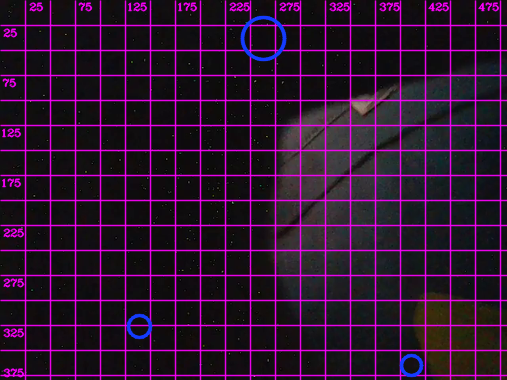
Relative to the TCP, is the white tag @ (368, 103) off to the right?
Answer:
Yes.
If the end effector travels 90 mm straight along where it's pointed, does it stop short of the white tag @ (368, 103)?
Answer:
No.
